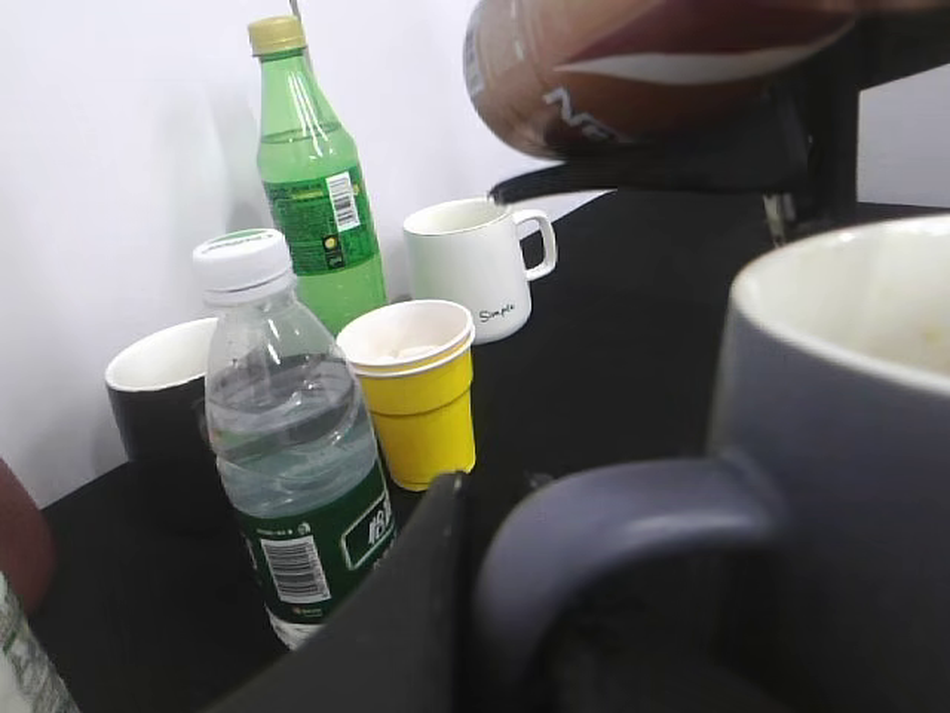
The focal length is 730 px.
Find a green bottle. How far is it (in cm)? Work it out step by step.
Location: (313, 170)
Edges: (263, 187), (358, 160)
Size in pixels = √((358 − 263)² + (187 − 160)²) = 99 px
Real size ≈ 5.9 cm
Depth = focal length × real size ÷ size in pixels = 730 × 5.9 ÷ 99 = 43.5 cm
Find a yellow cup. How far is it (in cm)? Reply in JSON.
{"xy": [419, 389], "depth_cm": 35.3}
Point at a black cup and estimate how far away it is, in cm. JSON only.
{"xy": [156, 418], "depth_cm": 35.6}
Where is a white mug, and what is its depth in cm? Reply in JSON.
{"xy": [472, 268], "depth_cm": 51.2}
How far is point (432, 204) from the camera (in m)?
0.62
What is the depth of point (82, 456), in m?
0.44
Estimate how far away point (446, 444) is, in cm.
37.5
